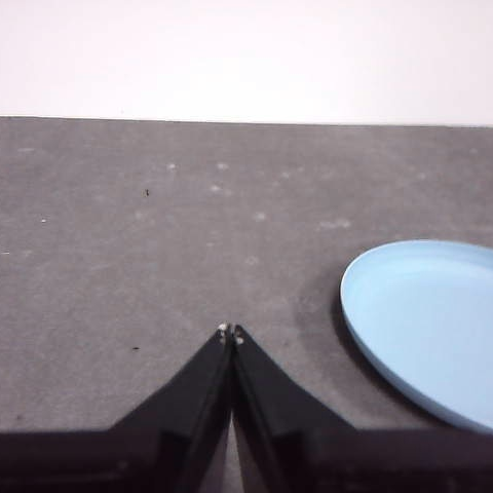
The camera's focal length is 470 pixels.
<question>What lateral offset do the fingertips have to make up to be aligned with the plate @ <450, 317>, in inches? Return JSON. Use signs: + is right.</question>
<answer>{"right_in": 6.5}</answer>
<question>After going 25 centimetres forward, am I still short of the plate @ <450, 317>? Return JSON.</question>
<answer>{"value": false}</answer>
